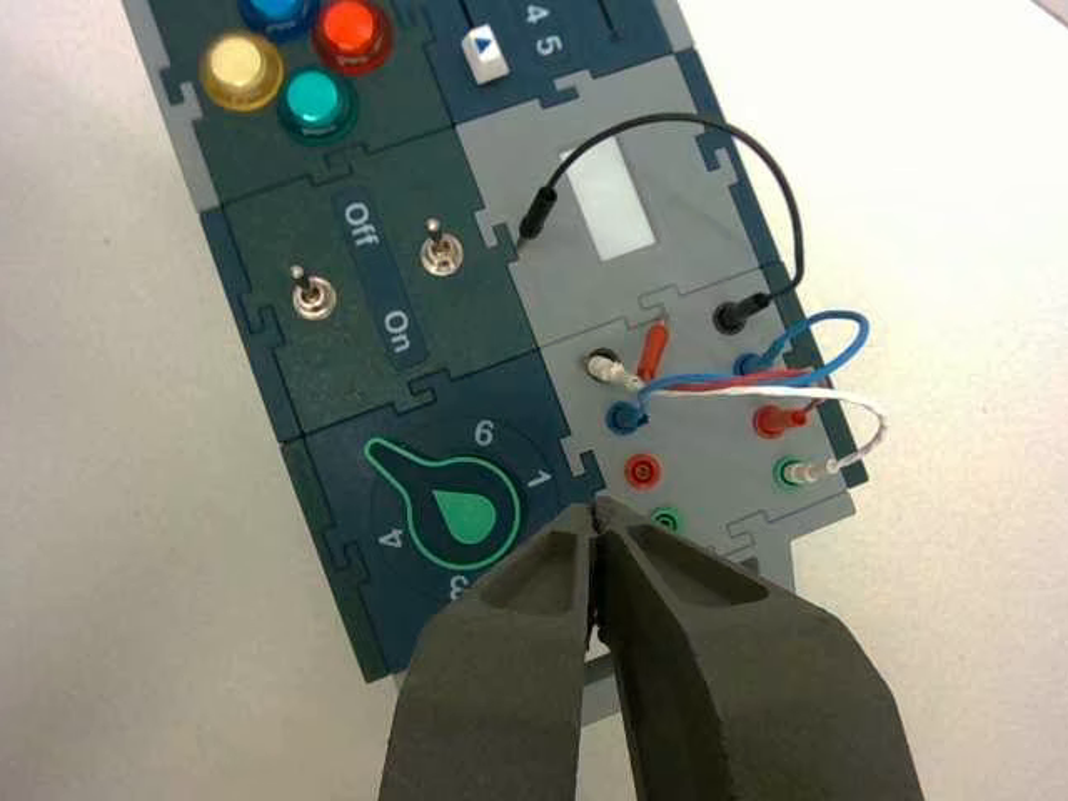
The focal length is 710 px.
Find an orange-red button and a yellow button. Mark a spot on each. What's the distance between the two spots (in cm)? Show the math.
Orange-red button: at (352, 42), depth ≈ 28.2 cm
Yellow button: at (241, 70), depth ≈ 28.0 cm
Offset across the image ≈ 4.5 cm
Depth offset = 28.2 - 28.0 = 0.2 cm
Total distance = √(offset across the image² + depth offset²) = √(4.5² + 0.2²) = 4.5 cm
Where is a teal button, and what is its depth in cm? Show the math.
Pixel: (314, 95)
Opposite edges: (316, 70), (316, 136)
Size in the image = 136 - 70 = 66 px
Actual size ≈ 2.5 cm
Distance = focal length · actual size / size in the image = 710 · 2.5 / 66 = 26.9 cm
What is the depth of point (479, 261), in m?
0.288
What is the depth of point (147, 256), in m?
0.365
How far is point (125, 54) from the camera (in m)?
0.372
